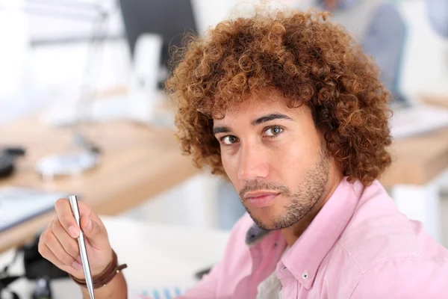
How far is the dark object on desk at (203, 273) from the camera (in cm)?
148.5
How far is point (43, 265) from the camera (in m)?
1.49
